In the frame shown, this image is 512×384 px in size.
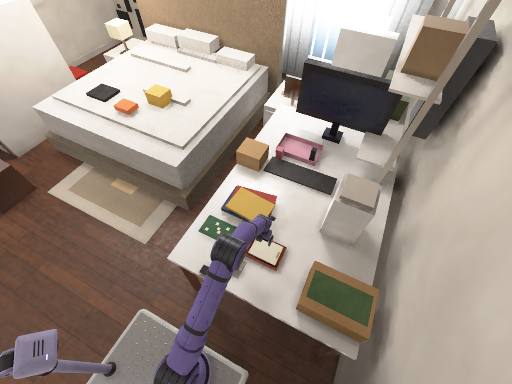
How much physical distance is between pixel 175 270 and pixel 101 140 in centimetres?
145.1

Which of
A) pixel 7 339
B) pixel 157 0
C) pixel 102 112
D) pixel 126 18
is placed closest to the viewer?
pixel 7 339

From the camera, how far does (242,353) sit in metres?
1.899

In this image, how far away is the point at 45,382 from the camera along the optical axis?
5.829 ft

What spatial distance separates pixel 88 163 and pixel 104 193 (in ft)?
1.611

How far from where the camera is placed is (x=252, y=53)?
3.159m

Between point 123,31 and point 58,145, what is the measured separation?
164.0 centimetres

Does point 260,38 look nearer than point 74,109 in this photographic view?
No

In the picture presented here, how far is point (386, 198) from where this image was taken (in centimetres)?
186.2

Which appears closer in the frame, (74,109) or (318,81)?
(318,81)

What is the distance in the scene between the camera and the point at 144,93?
273.7 cm

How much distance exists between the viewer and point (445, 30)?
1295 mm

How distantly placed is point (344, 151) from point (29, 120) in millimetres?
3586

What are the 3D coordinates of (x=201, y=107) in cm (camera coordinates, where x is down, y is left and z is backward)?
(-87.3, 56.3, -260.7)

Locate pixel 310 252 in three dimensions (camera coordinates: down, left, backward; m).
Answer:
(0.384, -0.346, -1.602)

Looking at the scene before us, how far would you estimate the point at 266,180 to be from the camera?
194.4 centimetres

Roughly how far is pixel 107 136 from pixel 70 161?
1.047 m

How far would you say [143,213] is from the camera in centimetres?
258.6

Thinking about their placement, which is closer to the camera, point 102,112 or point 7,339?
point 7,339

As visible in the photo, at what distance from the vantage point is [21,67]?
2.749 meters

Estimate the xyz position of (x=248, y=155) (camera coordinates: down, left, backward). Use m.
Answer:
(-0.276, 0.057, -1.905)

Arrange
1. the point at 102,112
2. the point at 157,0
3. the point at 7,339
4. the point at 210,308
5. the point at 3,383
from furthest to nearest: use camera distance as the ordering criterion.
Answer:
the point at 157,0 → the point at 102,112 → the point at 7,339 → the point at 3,383 → the point at 210,308

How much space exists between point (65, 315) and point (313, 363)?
1987 mm
